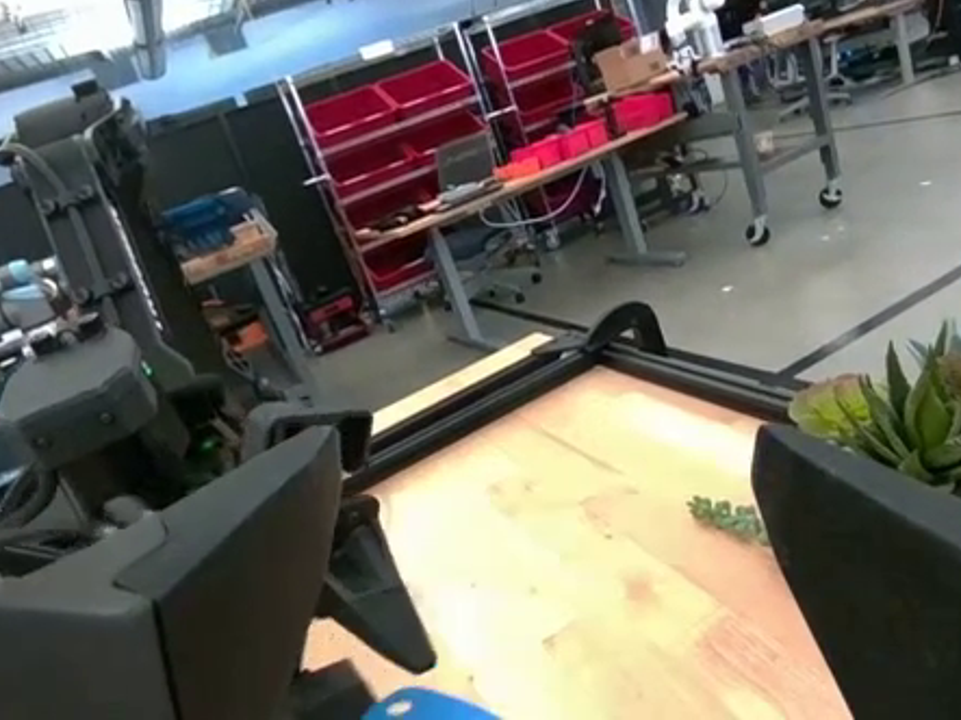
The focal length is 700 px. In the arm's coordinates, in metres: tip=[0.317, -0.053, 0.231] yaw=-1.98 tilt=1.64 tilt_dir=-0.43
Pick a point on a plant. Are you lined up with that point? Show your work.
Plant: pixel (927, 417)
Spot straight below the gripper: below the picture
Gap right in the picture ≈ 0.157 m
Gap up in the picture ≈ 0.200 m
Picture right, in the arm's axes = (cos(yaw), sin(yaw)) = (cos(-1.98), sin(-1.98)) = (-0.398, -0.917)
Picture up, in the arm's axes = (-sin(yaw), cos(yaw)) = (0.917, -0.398)
Move = gap right · picture right + gap up · picture up = 0.157 · (-0.398, -0.917) + 0.200 · (0.917, -0.398) = (0.121, -0.224) m
New position = tip + move = (0.317, -0.053) + (0.121, -0.224) = (0.438, -0.277) m
Distance to move = √(0.121² + (-0.224)²) = 0.255 m
Lined up (within 0.02 m)? 0.255 ≥ 0.02, so no
